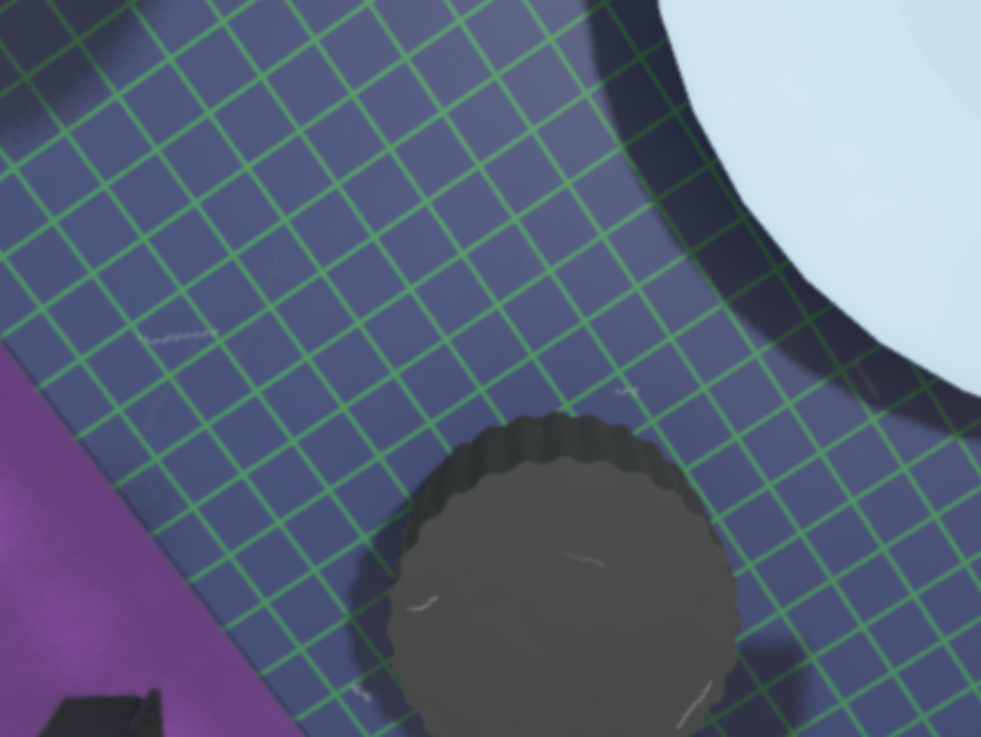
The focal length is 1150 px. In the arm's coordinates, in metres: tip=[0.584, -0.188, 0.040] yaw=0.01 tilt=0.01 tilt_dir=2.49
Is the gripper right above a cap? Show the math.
Cap: at (560, 604)
Going straight down, the gripper lands at: (567, 618)
Error right in the picture: about -0.001 m
Error up in the picture: about 0.002 m
Picture right, in the arm's axes = (cos(yaw), sin(yaw)) = (cos(0.01), sin(0.01)) = (1.000, 0.010)
Picture up, in the arm's axes = (-sin(yaw), cos(yaw)) = (-0.010, 1.000)
Move = error right * picture right + error up * picture up = -0.001 * (1.000, 0.010) + 0.002 * (-0.010, 1.000) = (-0.001, 0.002) m
New position = tip + move = (0.584, -0.188) + (-0.001, 0.002) = (0.583, -0.186) m
Distance to move = sqrt((-0.001)^2 + 0.002^2) = 0.002 m
Lined up (within 0.02 m)? 0.002 < 0.02, so yes
